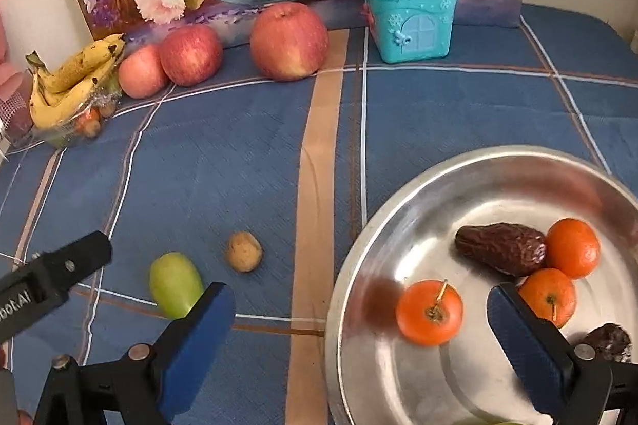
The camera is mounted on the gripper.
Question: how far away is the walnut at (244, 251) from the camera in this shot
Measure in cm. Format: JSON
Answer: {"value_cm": 18.3}

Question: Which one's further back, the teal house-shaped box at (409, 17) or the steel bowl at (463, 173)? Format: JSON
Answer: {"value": "teal house-shaped box"}

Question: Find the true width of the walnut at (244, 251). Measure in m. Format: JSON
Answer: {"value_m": 0.025}

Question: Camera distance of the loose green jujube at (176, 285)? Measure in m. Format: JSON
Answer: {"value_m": 0.165}

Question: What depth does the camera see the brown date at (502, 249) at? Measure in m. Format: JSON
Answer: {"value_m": 0.161}

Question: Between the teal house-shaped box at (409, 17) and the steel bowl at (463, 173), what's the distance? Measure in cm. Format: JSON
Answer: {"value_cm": 15.3}

